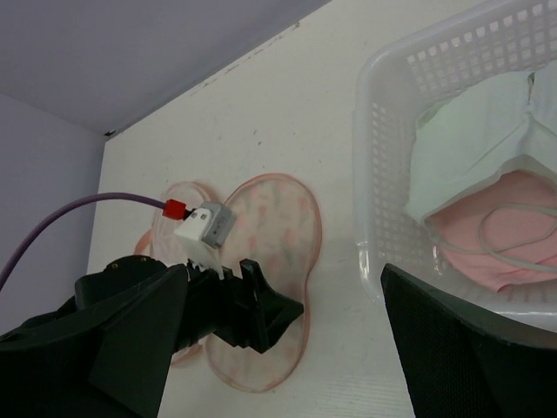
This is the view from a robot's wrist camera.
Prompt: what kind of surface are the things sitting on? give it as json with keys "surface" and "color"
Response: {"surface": "flat tabletop", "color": "white"}

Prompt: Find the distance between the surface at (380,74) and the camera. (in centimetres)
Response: 34.9

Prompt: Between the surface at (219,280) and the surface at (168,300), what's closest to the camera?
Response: surface at (168,300)

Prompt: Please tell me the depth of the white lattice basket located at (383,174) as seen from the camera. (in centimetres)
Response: 33.9

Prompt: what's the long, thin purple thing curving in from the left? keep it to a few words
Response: a cable

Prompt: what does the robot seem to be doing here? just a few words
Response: handling a thin, see-through pinkish item

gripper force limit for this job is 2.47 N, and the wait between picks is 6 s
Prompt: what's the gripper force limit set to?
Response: the gripper force limit is 2.47 N.

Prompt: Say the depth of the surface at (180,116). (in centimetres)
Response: 74.8

